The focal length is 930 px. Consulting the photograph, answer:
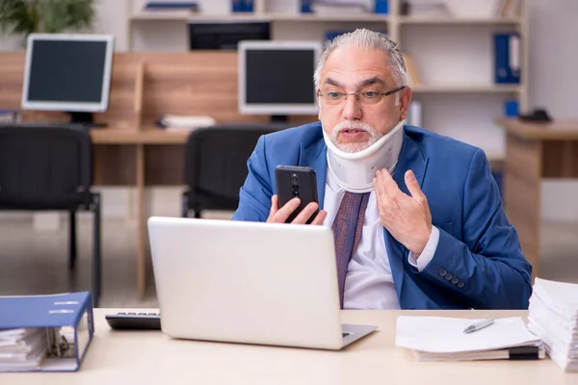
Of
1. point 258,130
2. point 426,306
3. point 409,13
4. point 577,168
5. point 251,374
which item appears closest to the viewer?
point 251,374

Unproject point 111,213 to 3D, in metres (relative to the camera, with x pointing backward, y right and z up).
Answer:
(-6.49, -1.23, -0.14)

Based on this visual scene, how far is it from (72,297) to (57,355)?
117 mm

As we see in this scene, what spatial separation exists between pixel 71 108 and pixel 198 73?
2.11 feet

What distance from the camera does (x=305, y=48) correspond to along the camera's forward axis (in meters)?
4.57

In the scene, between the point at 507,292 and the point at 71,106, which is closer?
the point at 507,292

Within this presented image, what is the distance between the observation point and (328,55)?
1907mm

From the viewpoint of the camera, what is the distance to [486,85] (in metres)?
6.30

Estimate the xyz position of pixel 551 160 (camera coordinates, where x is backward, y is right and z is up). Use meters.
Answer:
(-4.48, 1.26, 0.15)

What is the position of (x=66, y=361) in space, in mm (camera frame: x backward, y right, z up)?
(-1347, -320, -244)

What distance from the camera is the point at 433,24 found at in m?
6.36

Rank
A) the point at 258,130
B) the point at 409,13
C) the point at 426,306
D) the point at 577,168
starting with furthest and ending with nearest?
the point at 409,13 → the point at 577,168 → the point at 258,130 → the point at 426,306

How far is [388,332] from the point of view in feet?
4.85

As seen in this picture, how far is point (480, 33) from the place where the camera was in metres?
6.38

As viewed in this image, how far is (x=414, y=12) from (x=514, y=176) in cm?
170

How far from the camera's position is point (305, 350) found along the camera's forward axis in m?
1.37

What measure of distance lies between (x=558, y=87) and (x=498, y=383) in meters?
5.42

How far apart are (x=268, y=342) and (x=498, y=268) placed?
0.60 metres

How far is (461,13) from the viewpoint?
6.29m

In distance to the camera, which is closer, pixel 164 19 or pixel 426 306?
pixel 426 306

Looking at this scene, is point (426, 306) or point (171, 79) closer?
point (426, 306)

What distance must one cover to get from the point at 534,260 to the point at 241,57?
5.65ft

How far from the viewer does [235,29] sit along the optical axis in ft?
15.9
